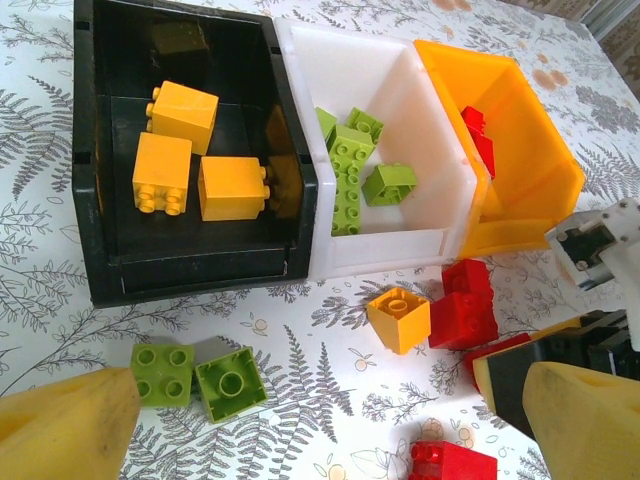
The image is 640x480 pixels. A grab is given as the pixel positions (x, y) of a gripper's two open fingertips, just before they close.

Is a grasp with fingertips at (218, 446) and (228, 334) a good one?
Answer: Yes

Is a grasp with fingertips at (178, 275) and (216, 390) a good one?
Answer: No

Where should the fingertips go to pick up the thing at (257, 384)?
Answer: [[191, 448], [202, 333]]

